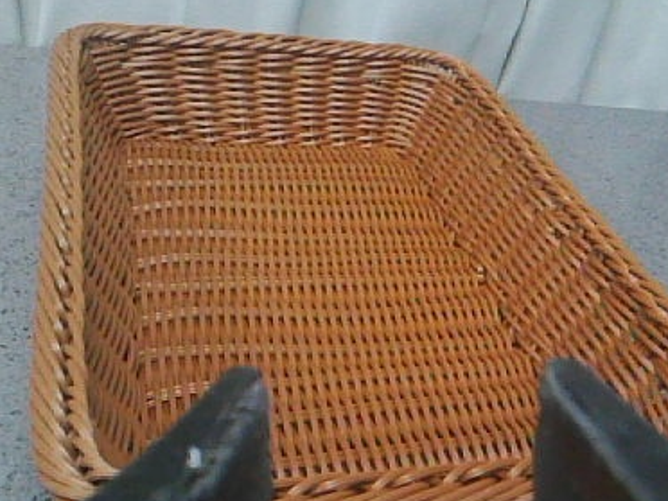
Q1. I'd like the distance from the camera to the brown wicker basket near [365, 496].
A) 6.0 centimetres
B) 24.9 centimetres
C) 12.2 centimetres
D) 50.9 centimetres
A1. B)

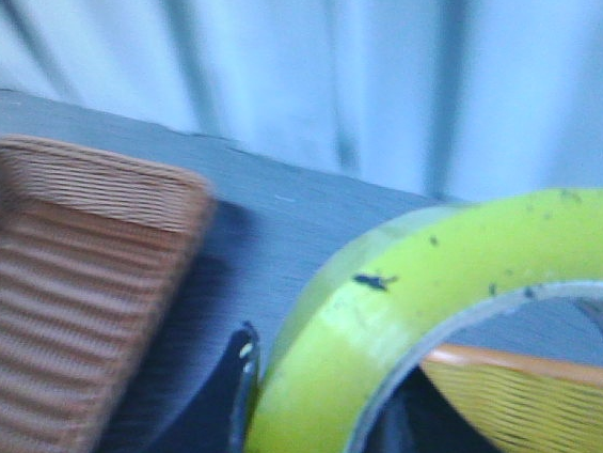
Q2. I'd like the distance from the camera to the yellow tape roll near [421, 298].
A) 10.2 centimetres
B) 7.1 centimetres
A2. B)

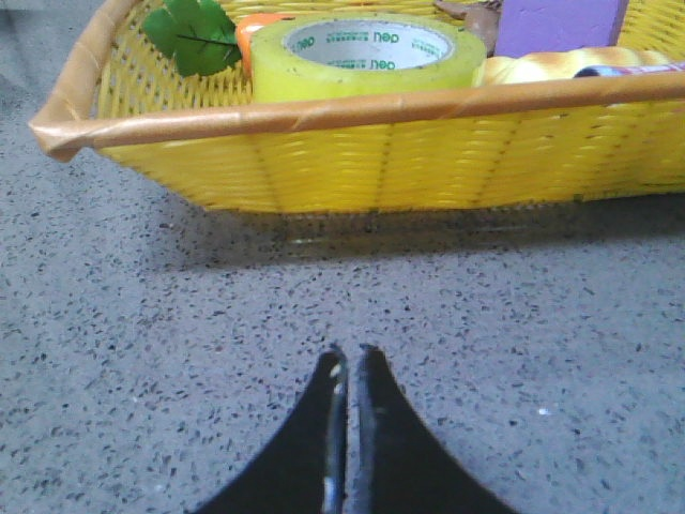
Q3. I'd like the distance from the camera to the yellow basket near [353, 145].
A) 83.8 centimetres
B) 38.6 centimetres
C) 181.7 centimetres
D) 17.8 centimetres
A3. D)

